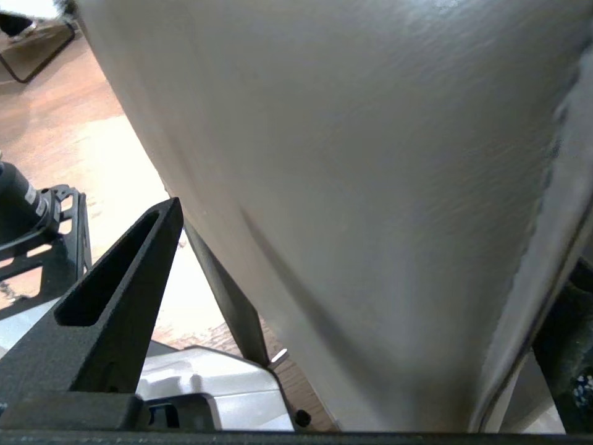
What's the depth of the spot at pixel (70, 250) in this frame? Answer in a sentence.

It's roughly 52.9 centimetres from the lens.

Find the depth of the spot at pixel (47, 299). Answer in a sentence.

The depth is 48.0 centimetres.

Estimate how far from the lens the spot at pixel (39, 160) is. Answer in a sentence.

That's 161.6 centimetres.

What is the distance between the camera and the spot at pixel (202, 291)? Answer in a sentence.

Its depth is about 98.0 centimetres.

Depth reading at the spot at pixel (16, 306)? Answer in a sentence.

I'd estimate 47.8 centimetres.

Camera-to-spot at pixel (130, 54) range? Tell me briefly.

21.6 centimetres or so.

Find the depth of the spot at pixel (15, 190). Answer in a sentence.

It's roughly 50.4 centimetres from the lens.

